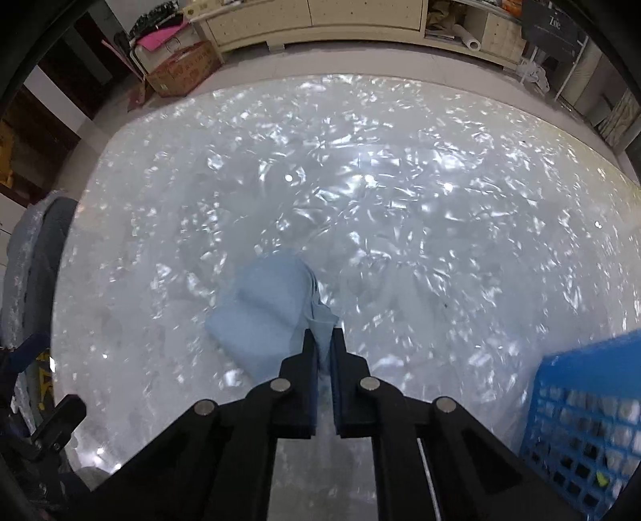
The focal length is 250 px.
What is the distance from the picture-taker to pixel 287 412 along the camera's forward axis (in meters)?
0.067

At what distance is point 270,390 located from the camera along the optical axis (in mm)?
73

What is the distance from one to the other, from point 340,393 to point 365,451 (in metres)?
0.078

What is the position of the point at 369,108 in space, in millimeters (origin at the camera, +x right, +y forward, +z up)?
(41, 174, 142)

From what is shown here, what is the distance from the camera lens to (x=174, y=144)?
0.199 metres

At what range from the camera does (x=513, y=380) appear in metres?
0.110

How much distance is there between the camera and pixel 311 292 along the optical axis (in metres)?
0.136

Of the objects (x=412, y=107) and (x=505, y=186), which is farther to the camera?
(x=412, y=107)

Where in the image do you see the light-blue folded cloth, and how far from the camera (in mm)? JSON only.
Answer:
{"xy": [269, 317], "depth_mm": 129}

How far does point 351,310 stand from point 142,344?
6.38 inches

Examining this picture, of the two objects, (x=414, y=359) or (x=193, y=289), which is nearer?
(x=414, y=359)

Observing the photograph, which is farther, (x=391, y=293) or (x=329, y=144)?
(x=329, y=144)

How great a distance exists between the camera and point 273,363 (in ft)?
0.417

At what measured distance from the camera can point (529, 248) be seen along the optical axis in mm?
129

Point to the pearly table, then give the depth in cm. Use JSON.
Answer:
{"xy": [400, 201], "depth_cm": 15.0}

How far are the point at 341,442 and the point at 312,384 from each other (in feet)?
0.231

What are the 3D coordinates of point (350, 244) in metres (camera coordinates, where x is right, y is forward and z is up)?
(0.018, 0.147, 0.017)

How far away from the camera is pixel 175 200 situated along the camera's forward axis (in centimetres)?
17.7

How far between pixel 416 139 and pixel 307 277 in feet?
0.446

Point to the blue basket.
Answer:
(593, 400)
